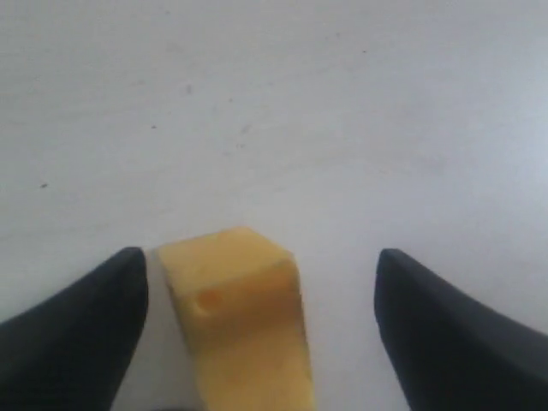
Q: Hey, which is nearer the camera, the spot at pixel (390, 288) or the spot at pixel (496, 339)? Answer in a sentence.
A: Looking at the spot at pixel (390, 288) and the spot at pixel (496, 339), what sits nearer the lens is the spot at pixel (496, 339).
Q: Distance from the spot at pixel (389, 337) to the spot at pixel (496, 339)? Answer in a sentence.
A: The spot at pixel (496, 339) and the spot at pixel (389, 337) are 0.045 m apart.
Q: Is the spot at pixel (389, 337) nearer to the point the photo was taken from than the spot at pixel (430, 380)? Return a boolean.
A: False
Q: What is the true 3D distance from the spot at pixel (390, 288) to the spot at pixel (533, 342)? Answer in a sentence.
A: The vector from the spot at pixel (390, 288) to the spot at pixel (533, 342) has a length of 0.041 m.
